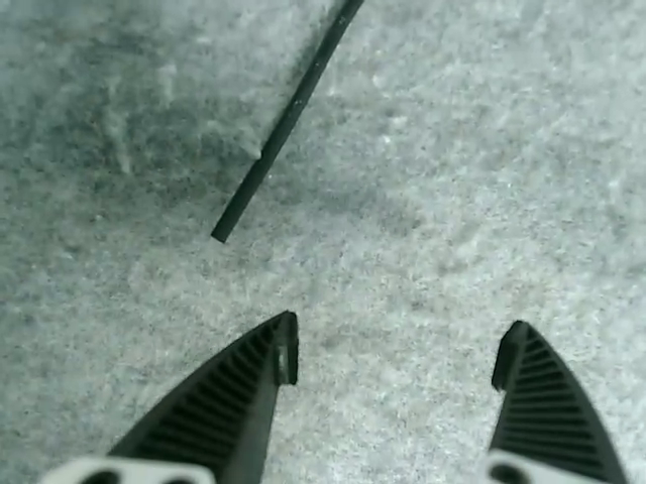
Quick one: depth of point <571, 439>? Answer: approximately 3.2 in
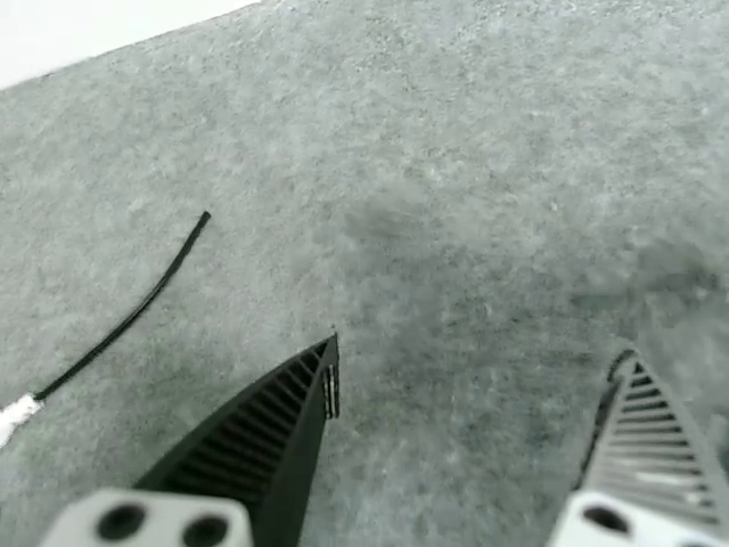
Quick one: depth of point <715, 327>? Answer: approximately 7.5 in
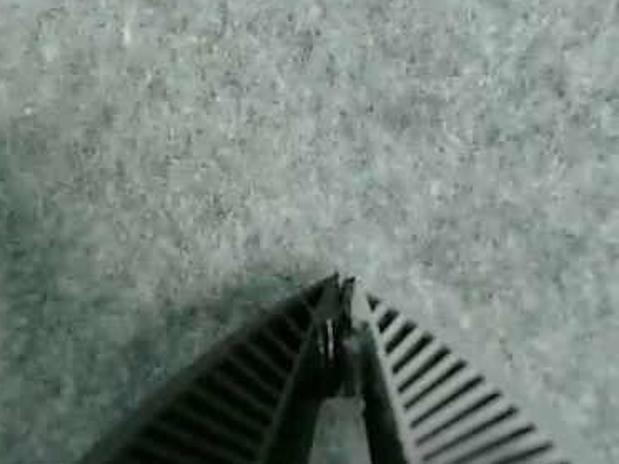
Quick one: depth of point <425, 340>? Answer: approximately 4.2 in
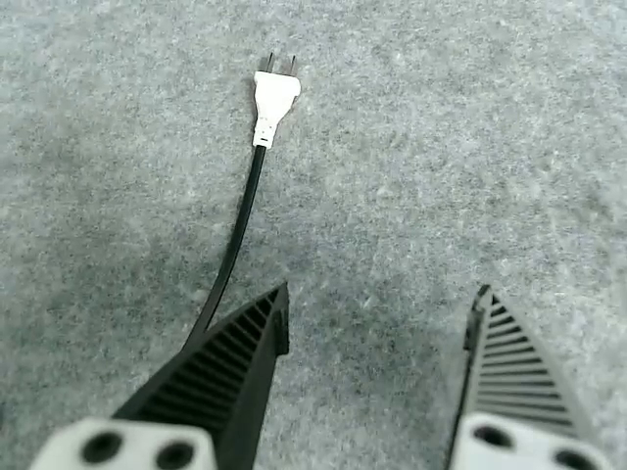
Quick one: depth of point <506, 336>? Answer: approximately 4.0 in
